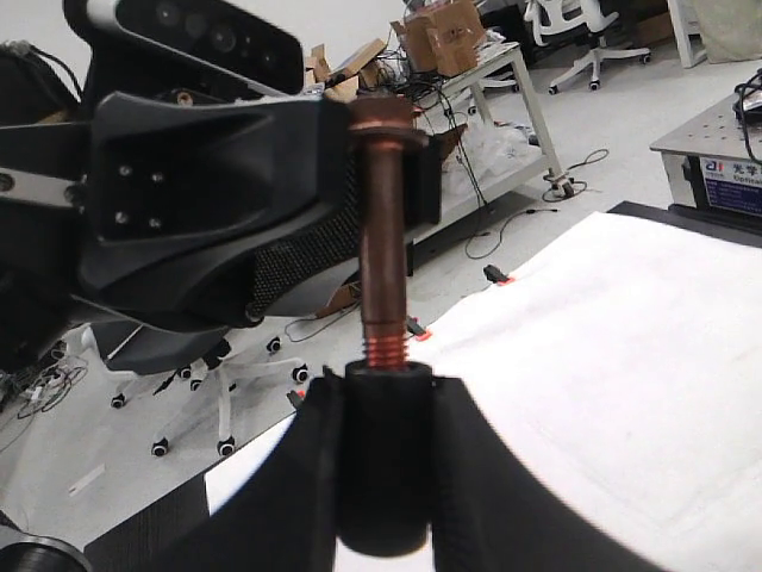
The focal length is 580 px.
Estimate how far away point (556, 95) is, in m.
3.842
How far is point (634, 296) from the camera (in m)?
0.609
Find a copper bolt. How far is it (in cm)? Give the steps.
Pixel: (382, 119)
Opposite edges: (385, 98), (402, 368)
Size in the image = √((402 - 385)² + (368 - 98)²) = 271 px
True size ≈ 5.3 cm
Distance from the camera = focal length · true size / size in the image = 580 · 5.3 / 271 = 11.3 cm
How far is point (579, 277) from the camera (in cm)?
68.0
